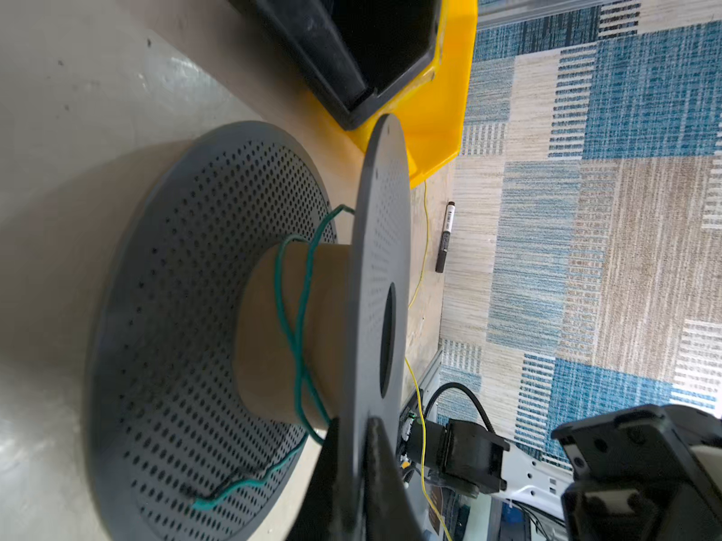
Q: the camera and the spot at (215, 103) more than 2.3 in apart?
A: Yes.
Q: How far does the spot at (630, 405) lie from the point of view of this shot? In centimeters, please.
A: 63.1 cm.
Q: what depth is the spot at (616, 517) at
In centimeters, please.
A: 16.4 cm.
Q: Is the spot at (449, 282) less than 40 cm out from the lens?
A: No.
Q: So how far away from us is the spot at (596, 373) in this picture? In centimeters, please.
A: 65.2 cm.
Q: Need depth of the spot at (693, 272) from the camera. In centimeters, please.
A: 56.7 cm.
